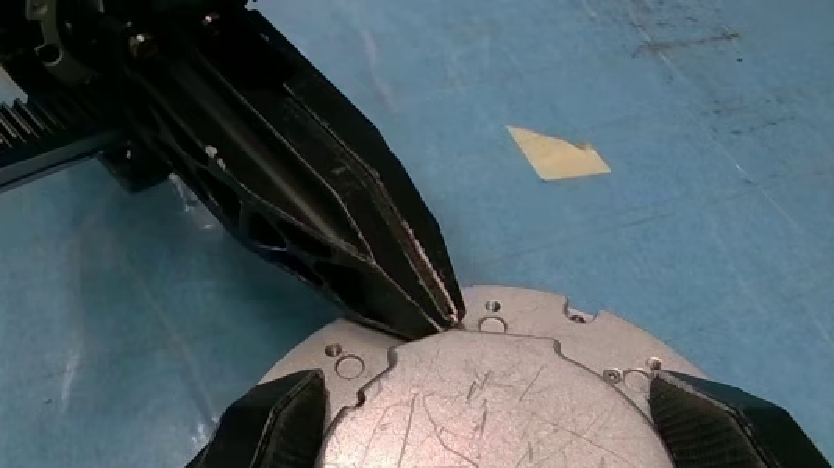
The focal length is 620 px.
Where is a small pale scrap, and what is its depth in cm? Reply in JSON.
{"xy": [556, 159], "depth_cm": 19.1}
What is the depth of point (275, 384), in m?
0.091
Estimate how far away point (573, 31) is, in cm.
23.3
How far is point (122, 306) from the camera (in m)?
0.158
